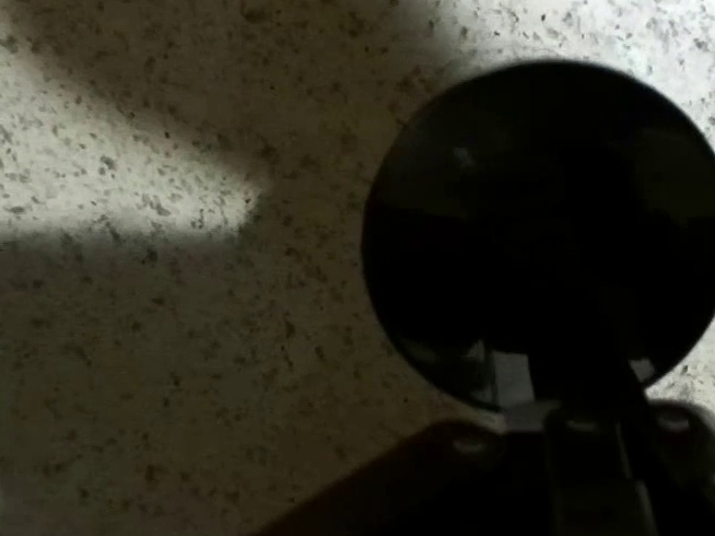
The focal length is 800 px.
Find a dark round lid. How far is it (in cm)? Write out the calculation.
Pixel: (549, 225)
Edge pixels: (519, 65), (563, 329)
Size in the image = sqrt((563 - 519)^2 + (329 - 65)^2) = 268 px
Real size: about 5.5 cm
Depth = focal length * real size / size in the image = 800 * 5.5 / 268 = 16.4 cm
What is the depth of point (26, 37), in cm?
37.0
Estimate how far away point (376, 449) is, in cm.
42.2
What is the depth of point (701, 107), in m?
0.362
